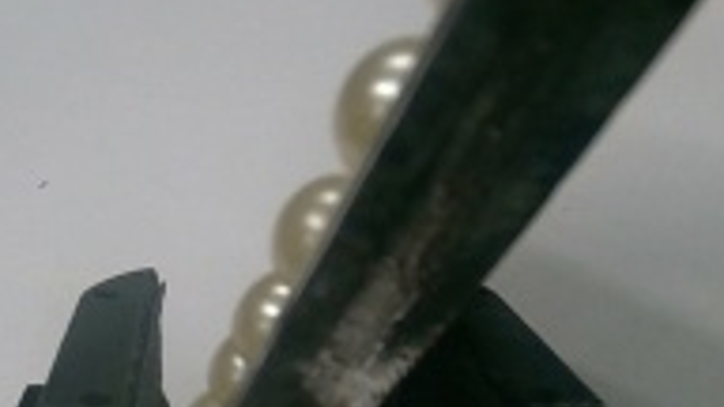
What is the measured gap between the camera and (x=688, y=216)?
198 mm

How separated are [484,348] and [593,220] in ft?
0.395

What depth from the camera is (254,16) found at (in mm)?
273

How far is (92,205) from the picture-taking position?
0.676 ft

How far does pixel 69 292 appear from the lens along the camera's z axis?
0.183 meters

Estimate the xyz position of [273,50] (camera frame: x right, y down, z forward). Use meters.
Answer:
(-0.028, -0.047, 0.257)

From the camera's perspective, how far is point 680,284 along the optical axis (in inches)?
7.19

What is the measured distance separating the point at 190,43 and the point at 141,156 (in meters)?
0.058

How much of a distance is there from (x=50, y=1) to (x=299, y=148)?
13.3 cm

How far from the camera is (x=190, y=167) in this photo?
0.709 ft

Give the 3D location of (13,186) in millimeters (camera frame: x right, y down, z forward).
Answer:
(-95, -5, 213)

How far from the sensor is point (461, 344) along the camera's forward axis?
0.085m

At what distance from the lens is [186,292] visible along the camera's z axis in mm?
183

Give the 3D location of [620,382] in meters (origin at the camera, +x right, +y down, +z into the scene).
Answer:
(0.048, 0.034, 0.164)

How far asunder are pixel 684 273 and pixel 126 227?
126 mm

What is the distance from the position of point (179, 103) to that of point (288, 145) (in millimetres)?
40

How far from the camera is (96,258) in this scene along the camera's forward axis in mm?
192

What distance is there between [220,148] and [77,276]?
0.182ft
